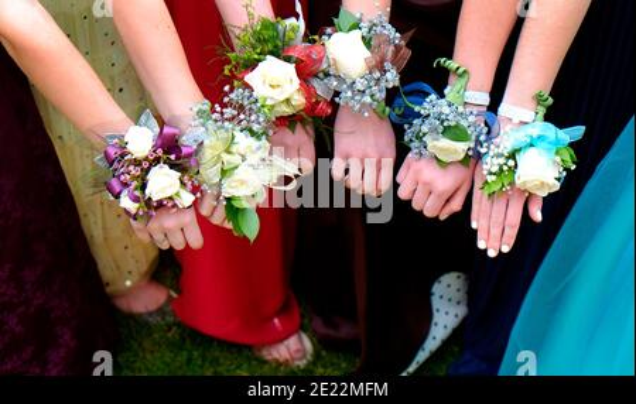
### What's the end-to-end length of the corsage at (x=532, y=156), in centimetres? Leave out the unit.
12

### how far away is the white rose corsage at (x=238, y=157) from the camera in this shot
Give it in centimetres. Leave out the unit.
132

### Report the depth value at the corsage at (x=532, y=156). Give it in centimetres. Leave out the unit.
132

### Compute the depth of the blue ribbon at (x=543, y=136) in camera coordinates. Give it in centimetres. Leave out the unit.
132

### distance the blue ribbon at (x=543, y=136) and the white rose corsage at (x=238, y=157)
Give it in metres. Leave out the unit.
0.32

